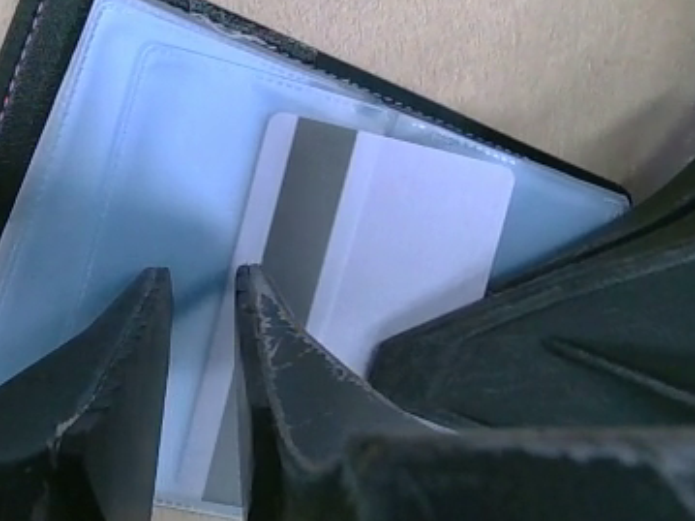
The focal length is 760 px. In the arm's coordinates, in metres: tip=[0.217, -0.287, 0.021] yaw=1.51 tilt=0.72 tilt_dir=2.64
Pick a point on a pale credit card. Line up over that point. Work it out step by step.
Pale credit card: pixel (378, 227)
Spot straight below the gripper: (194, 275)
Error right in the image ≈ 0.038 m
Error up in the image ≈ 0.008 m
Image right, in the arm's axes = (cos(yaw), sin(yaw)) = (cos(1.51), sin(1.51)) = (0.061, 0.998)
Image up, in the arm's axes = (-sin(yaw), cos(yaw)) = (-0.998, 0.061)
Move = error right × image right + error up × image up = 0.038 × (0.061, 0.998) + 0.008 × (-0.998, 0.061) = (-0.006, 0.038) m
New position = tip + move = (0.217, -0.287) + (-0.006, 0.038) = (0.211, -0.249) m
Length of the move = √((-0.006)² + 0.038²) = 0.038 m
Lined up to begin with (within 0.02 m)? 0.038 ≥ 0.02, so no
